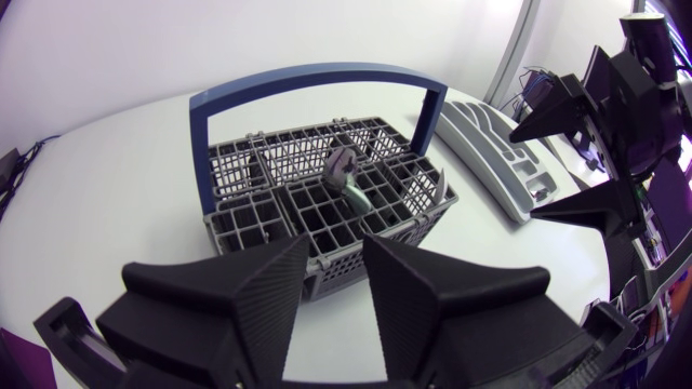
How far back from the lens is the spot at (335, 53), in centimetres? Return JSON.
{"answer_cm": 65.8}

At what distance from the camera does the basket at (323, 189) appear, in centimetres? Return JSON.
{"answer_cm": 20.1}

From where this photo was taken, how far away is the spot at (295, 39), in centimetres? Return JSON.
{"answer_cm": 57.3}

